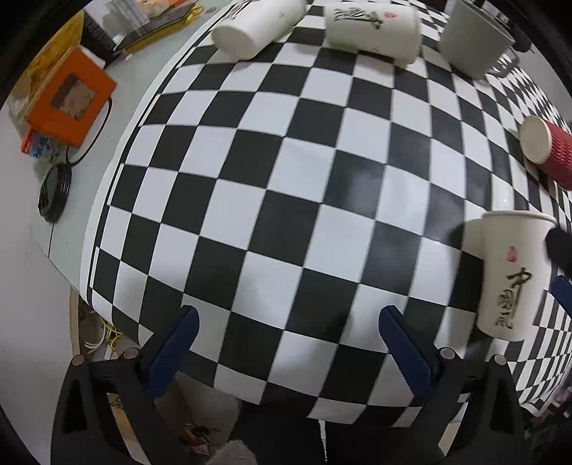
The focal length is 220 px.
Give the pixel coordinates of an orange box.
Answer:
(72, 96)

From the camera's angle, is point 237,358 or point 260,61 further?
point 260,61

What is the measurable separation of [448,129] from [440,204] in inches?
3.10

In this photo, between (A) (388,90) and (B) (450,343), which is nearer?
(B) (450,343)

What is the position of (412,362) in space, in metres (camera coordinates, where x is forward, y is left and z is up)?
(0.071, -0.051, -0.049)

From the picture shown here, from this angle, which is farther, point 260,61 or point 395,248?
point 260,61

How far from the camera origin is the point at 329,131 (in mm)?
144

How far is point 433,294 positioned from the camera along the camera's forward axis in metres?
0.129

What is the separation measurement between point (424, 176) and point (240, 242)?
14.1 cm

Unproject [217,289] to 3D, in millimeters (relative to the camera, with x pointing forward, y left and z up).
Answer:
(141, 47, -30)

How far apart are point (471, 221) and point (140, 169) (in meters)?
0.281

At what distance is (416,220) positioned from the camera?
0.134 m

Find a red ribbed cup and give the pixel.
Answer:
[551, 150]

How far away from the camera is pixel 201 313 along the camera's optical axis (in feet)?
0.462

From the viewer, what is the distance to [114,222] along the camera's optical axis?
155 millimetres

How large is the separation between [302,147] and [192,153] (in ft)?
0.280

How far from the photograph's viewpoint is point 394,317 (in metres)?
0.094

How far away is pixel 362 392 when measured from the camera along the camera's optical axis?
0.126 metres

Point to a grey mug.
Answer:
(471, 39)

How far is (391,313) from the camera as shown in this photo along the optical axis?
0.098m
